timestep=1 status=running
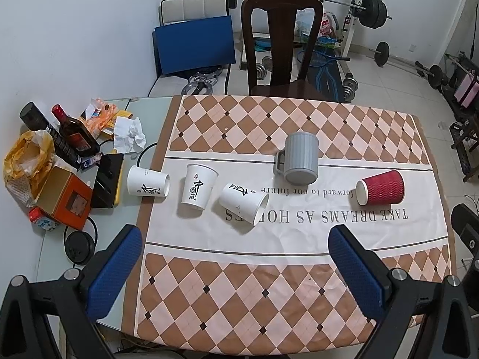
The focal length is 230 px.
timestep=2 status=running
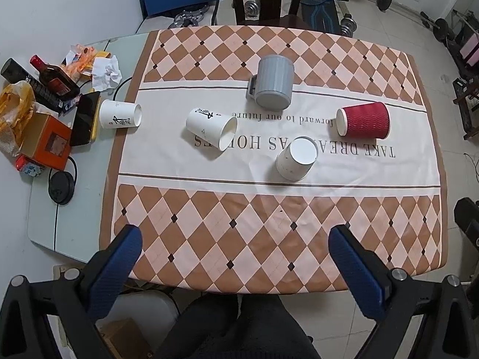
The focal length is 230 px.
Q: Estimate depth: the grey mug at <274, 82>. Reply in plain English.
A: 43.2 cm, roughly.
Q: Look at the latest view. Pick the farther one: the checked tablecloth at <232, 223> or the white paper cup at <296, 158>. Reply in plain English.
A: The checked tablecloth lies farther out.
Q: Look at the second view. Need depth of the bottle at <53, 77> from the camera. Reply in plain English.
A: I'd say 44.4 cm.
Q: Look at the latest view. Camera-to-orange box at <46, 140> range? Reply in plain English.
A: Somewhere near 40.2 cm.
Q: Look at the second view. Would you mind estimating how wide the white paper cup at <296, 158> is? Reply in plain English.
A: Something like 5.9 cm.
